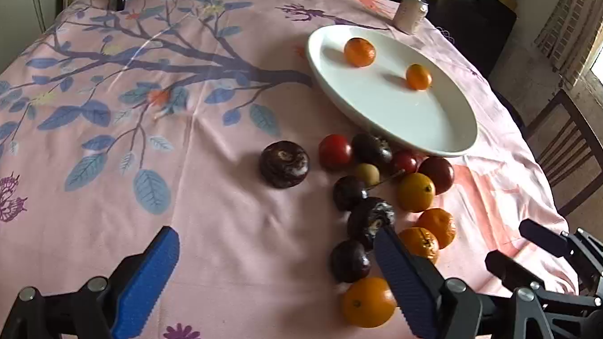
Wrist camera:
Question: Would taping a card over the right half of the image leave the white plate located at (433, 120) mostly uncovered? Return JSON.
Answer: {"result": "no"}

Question: If they were exactly equal in size, which would fill less of the frame: the smooth orange fruit located at (368, 304) or the dark purple fruit located at (284, 163)? Return JSON.
Answer: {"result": "the dark purple fruit"}

Question: Turn the image a quarter turn anticlockwise: which of the smooth orange fruit located at (368, 304) or the dark purple fruit located at (284, 163) is then nearer the left-hand edge? Return JSON.
Answer: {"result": "the dark purple fruit"}

Question: Suppose we store range-from-camera for the smooth orange fruit located at (368, 304) and the dark purple fruit located at (284, 163). Which gets the minimum of the two ranges, the smooth orange fruit located at (368, 304) or the dark purple fruit located at (284, 163)? Return JSON.
Answer: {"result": "the smooth orange fruit"}

